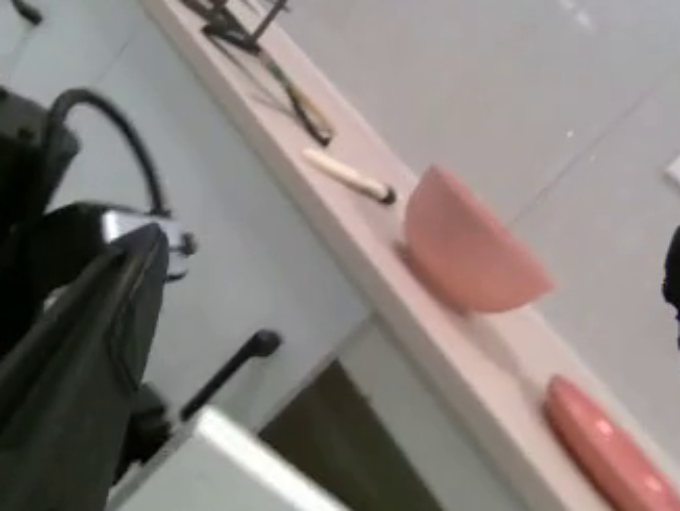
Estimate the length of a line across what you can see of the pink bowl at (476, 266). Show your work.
Real span ≈ 12.5 cm
Opposite edges: (408, 199), (518, 308)
Span in pixels = sqrt((518 - 408)^2 + (308 - 199)^2) = 155 px
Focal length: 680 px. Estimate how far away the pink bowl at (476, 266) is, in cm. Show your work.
Distance = focal length * real span / span in pixels = 680 * 12.5 / 155 = 54.8 cm
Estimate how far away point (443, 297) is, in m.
0.553
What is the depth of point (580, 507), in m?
0.393
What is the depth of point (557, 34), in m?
1.087
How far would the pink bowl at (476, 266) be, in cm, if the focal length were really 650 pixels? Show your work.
Distance = focal length * real span / span in pixels = 650 * 12.5 / 155 = 52.4 cm
